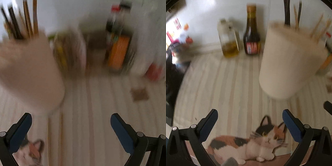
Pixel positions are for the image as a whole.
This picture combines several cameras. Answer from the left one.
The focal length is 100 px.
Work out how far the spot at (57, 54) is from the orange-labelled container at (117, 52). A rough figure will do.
I'd say 17 cm.
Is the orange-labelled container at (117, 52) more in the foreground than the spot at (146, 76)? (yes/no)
Yes.
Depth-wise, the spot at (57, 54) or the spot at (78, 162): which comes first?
The spot at (78, 162).
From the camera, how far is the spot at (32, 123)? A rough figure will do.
That's 23 cm.
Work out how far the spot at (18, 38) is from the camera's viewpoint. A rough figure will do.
Approximately 17 cm.
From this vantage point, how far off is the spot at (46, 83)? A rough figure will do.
Roughly 19 cm from the viewpoint.
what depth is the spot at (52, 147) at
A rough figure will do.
That's 19 cm.
